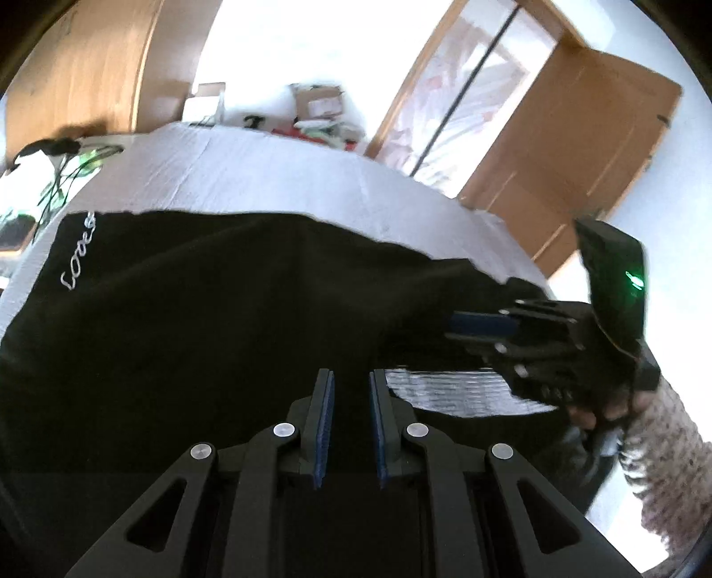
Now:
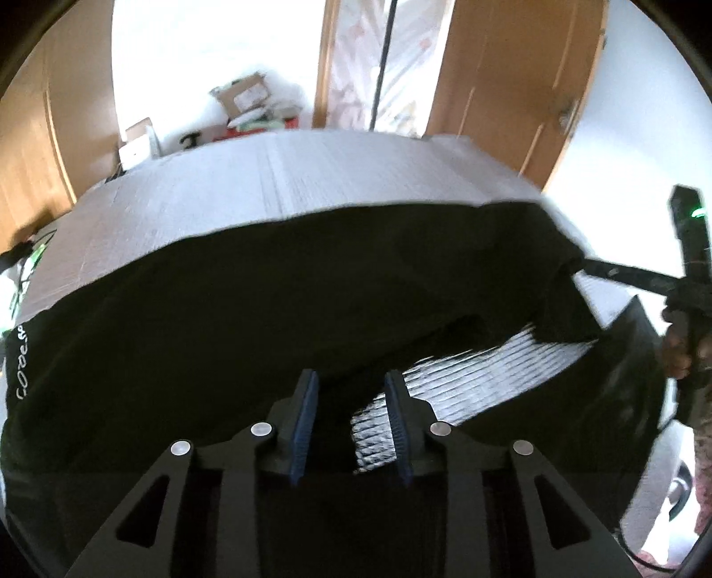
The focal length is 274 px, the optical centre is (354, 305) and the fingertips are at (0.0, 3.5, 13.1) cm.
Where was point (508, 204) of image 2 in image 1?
[521, 284]
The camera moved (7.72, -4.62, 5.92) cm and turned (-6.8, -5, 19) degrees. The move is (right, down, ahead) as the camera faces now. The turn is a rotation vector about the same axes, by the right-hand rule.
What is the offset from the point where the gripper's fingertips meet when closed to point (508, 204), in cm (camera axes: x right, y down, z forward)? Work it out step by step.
In image 1: (521, 284)
Lens distortion: too large to triangulate
Estimated depth ~ 26.1 cm
Right of the camera ~ 17.6 cm
Down from the camera ~ -11.4 cm
From the fingertips = (right, down, depth) - fingertips = (17.6, -11.4, 26.1) - (0.0, 3.5, 13.1) = (17.6, -14.9, 13.0) cm
Would closing now pinch that exact spot? no
